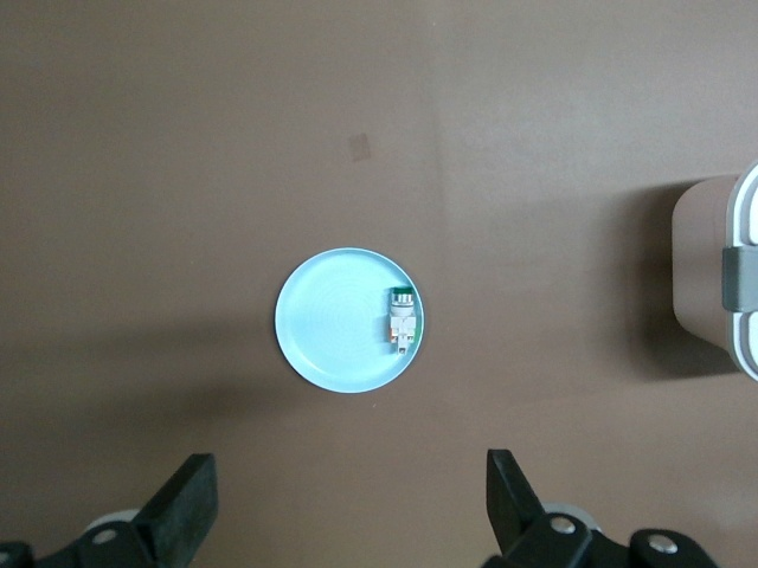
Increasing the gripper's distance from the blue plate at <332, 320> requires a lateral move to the right.
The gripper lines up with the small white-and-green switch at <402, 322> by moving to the right.
